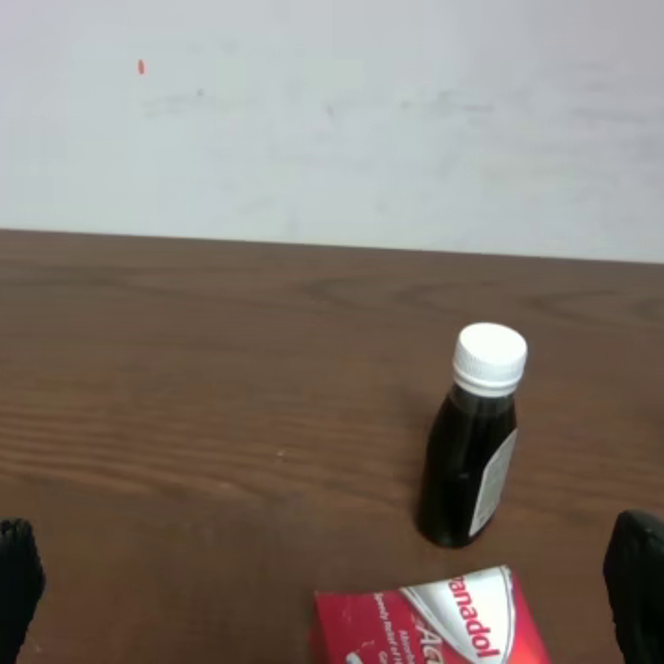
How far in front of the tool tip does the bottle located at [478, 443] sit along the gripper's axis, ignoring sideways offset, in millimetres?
150 millimetres.
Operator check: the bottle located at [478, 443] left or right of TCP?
Right.
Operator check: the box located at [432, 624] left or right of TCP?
Right.
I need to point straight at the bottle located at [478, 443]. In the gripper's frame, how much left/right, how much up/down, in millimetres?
77 millimetres right / 91 millimetres down.
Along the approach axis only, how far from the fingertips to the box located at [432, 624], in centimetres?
8.5 centimetres.
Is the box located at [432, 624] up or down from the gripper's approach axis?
Down.
